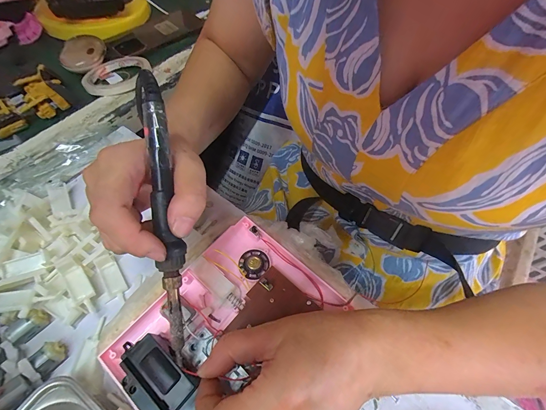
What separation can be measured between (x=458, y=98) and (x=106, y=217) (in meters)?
0.214

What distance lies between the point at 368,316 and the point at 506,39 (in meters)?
0.177

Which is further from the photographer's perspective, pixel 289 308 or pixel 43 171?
pixel 43 171

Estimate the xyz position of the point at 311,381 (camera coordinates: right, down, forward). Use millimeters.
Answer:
(21, 95, 151)

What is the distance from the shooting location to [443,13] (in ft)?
0.559

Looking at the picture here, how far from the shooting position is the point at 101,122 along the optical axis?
0.375m

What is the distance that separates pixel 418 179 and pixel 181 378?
214mm

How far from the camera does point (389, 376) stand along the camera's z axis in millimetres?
180

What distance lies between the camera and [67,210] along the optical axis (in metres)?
0.311

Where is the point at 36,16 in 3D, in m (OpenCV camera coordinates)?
(-0.424, -0.338, 0.498)

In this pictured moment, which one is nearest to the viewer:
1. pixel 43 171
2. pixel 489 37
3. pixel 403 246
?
pixel 489 37

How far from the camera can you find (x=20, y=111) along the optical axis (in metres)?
0.368

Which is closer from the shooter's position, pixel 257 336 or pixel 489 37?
pixel 489 37

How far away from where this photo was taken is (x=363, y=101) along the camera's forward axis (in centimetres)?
20.0

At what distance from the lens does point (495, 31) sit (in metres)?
0.141

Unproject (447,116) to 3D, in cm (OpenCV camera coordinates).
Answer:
(10.7, -5.4, 17.0)

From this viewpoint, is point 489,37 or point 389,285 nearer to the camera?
point 489,37

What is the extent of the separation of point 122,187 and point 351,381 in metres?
0.179

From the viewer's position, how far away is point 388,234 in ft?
1.005

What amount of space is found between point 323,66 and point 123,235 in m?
0.181

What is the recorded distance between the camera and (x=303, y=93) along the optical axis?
233 mm

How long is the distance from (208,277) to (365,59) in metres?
0.213

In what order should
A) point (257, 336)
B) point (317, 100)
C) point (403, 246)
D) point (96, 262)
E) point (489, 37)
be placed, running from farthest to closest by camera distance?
point (403, 246)
point (96, 262)
point (317, 100)
point (257, 336)
point (489, 37)
